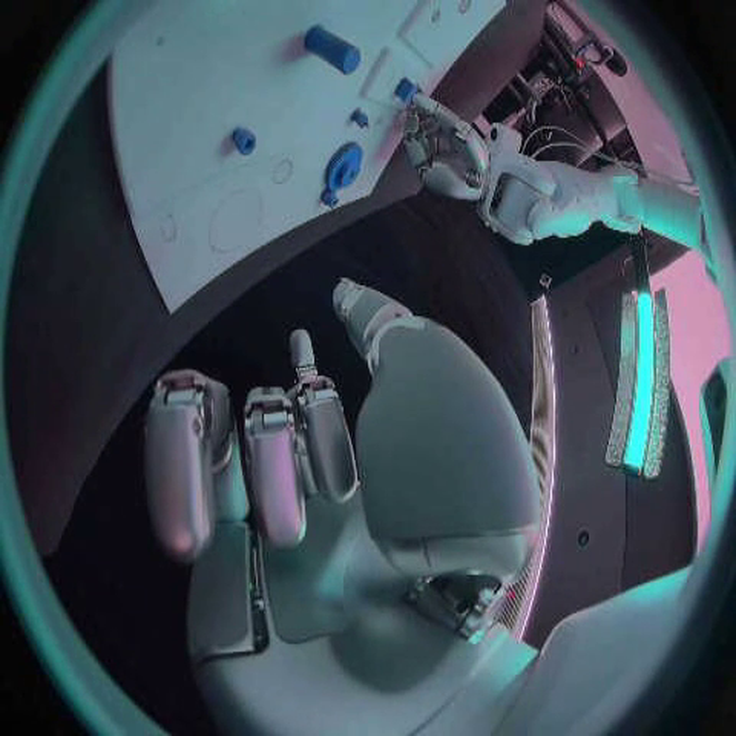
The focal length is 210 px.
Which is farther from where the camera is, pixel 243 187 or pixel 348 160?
pixel 348 160

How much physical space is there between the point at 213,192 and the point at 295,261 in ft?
0.77

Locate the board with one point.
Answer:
[184, 138]

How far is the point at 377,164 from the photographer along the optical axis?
0.30 meters

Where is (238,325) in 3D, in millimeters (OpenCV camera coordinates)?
(-191, -51, 281)

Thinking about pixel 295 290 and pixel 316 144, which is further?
pixel 295 290

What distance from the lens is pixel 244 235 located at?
188 mm

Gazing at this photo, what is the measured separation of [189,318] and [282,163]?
19.4 cm

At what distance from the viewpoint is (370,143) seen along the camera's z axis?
22.7 cm

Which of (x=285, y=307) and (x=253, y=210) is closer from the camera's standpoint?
(x=253, y=210)

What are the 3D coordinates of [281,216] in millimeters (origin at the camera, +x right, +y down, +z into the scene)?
(-100, -149, 218)

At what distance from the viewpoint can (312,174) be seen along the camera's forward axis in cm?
19.9

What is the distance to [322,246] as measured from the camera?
0.39m

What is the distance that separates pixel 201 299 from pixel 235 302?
0.198ft

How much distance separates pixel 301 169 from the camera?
0.588ft

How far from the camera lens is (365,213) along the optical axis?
18.68 inches

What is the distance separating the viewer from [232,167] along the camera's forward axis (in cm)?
11.4

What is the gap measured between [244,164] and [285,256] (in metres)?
0.21
